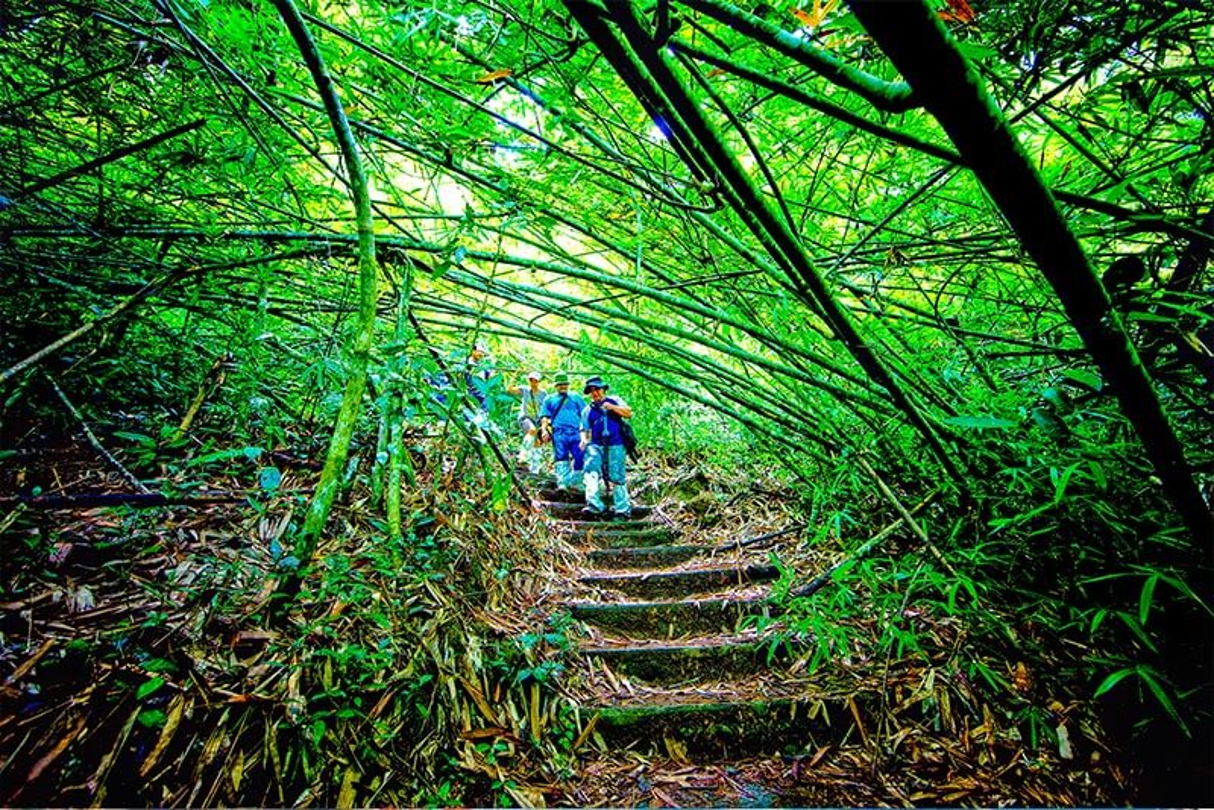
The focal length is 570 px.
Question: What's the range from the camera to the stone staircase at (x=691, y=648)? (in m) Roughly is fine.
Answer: 5.0 metres

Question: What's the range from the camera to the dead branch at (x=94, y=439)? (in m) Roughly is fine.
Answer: 3.3 metres

